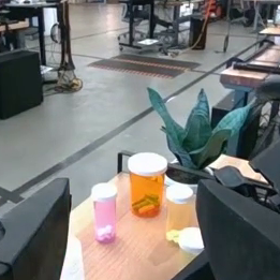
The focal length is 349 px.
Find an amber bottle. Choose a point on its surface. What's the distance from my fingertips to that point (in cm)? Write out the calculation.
Where the fingertips would meet: pixel (140, 196), depth ≈ 11.0 cm
Amber bottle: pixel (146, 183), depth ≈ 40.5 cm
Ahead = object depth - fingertip depth = 40.5 - 11.0 = 29.5 cm
Right of the fingertips ≈ 3.4 cm
Down from the fingertips ≈ 3.7 cm
Distance = sqrt(ahead^2 + right^2 + down^2) = sqrt(29.5^2 + 3.4^2 + 3.7^2) = 29.9 cm
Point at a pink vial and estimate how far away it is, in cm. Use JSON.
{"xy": [103, 211], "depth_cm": 36.5}
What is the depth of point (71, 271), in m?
0.293
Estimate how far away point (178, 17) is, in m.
5.579
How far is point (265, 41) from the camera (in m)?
2.212
